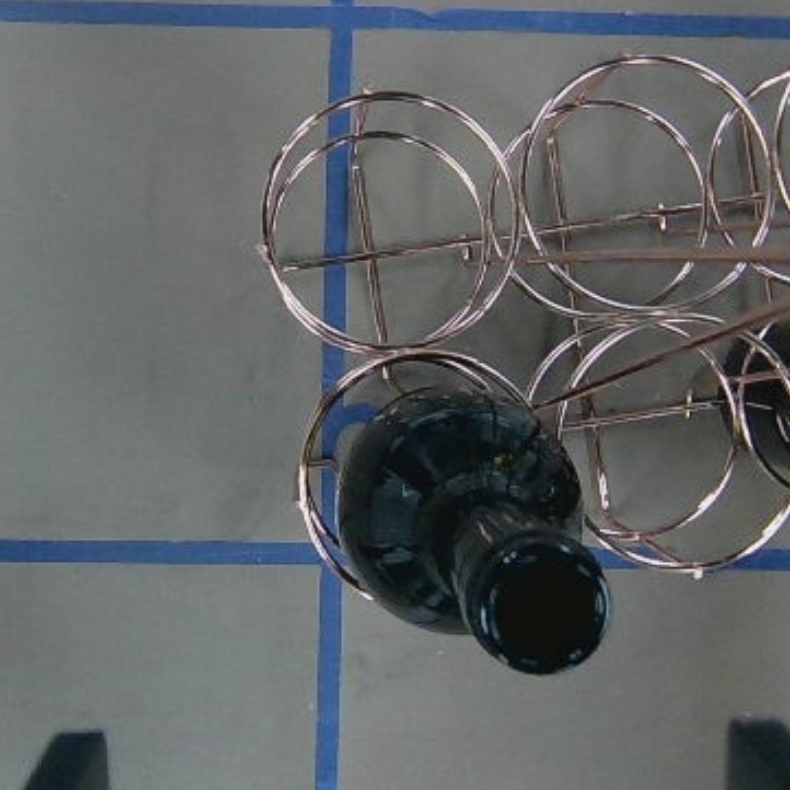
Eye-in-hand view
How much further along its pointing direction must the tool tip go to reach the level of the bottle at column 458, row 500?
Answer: roughly 9.6 cm
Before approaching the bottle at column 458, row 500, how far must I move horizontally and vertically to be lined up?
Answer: right 1.9 cm, up 1.9 cm
